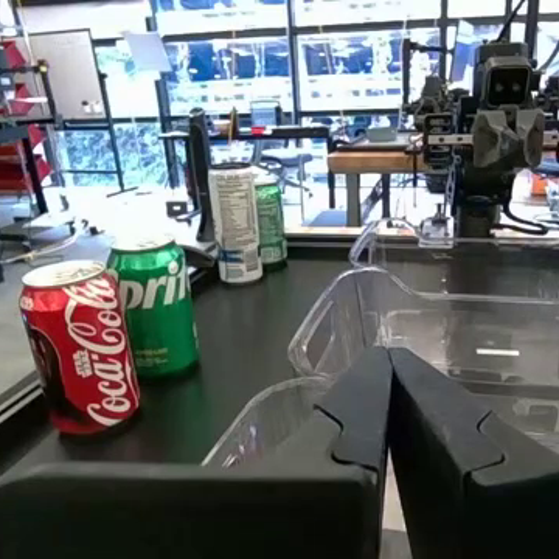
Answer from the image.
The horizontal offset in the image from the tool tip to the red can at 70,295 is 197 mm to the left.
I need to move sideways to line up with the green can at 146,261, and the move is 173 mm to the left.
